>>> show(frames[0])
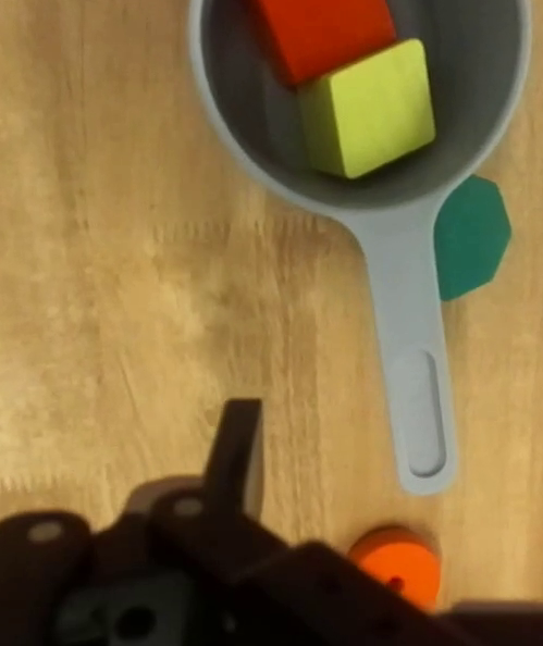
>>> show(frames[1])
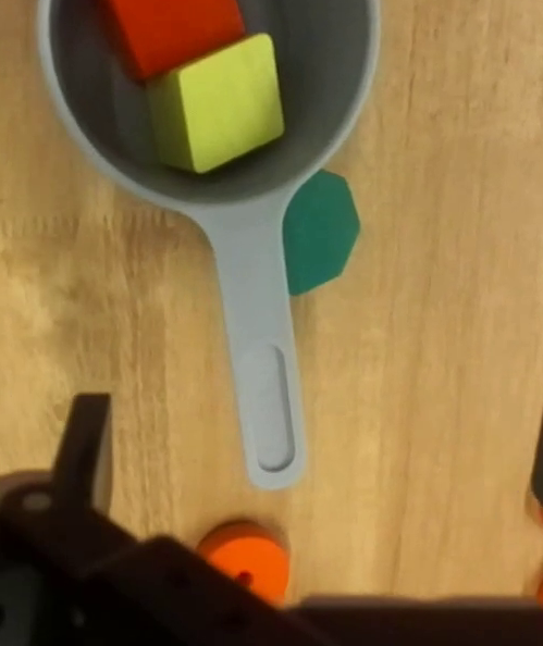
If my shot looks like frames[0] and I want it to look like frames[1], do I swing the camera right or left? Right.
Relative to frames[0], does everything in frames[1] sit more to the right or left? Left.
